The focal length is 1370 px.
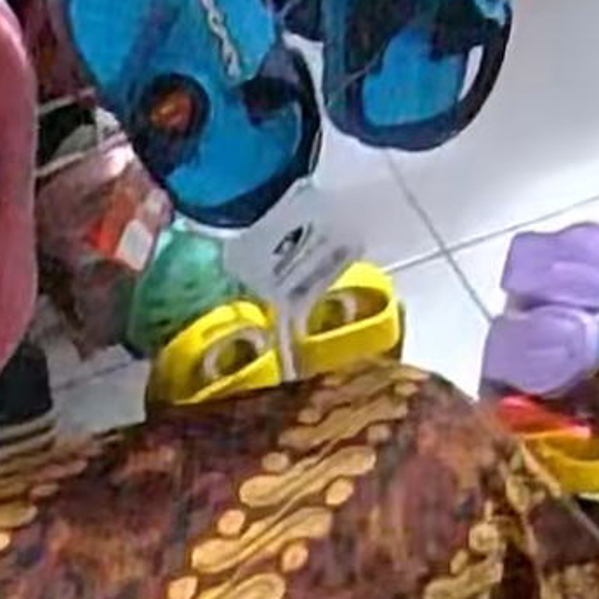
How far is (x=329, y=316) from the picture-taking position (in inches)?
28.41

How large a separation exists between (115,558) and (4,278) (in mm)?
110

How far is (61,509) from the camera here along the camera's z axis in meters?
0.470

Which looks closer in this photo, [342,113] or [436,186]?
[342,113]

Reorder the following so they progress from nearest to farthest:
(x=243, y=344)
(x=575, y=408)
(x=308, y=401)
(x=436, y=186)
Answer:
(x=308, y=401), (x=243, y=344), (x=575, y=408), (x=436, y=186)

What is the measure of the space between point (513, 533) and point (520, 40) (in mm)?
1074

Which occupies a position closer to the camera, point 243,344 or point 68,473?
point 68,473

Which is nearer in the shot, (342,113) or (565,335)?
(342,113)

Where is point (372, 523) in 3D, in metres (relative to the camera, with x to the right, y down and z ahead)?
(0.027, 0.082, 0.505)

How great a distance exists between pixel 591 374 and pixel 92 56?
69.7 centimetres

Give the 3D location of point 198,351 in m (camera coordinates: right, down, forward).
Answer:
(-0.050, 0.026, 0.681)

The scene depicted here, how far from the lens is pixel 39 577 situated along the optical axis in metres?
0.448

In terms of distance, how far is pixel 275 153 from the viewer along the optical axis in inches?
19.50

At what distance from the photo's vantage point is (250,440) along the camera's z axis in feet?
1.692

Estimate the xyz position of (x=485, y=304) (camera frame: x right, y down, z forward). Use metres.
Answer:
(0.172, 0.005, 1.287)

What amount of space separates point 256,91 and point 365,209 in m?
0.810

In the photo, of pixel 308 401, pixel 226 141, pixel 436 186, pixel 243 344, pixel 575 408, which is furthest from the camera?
pixel 436 186

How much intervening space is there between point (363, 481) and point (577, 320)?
1.967ft

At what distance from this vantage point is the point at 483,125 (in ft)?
5.357

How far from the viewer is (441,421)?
54.6 cm

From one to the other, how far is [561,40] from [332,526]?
1.151 meters

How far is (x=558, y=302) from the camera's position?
108.9cm

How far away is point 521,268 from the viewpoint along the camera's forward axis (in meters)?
1.122
